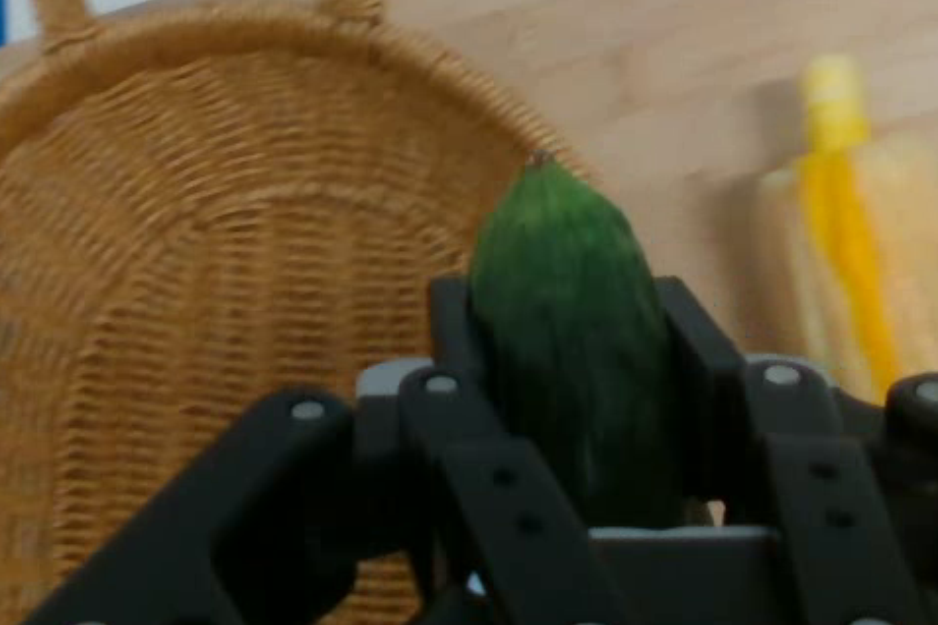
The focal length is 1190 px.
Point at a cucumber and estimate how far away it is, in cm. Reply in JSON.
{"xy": [561, 289], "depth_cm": 17.0}
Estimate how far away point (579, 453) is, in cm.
16.2
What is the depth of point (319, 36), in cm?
34.6
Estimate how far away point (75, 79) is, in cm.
37.5
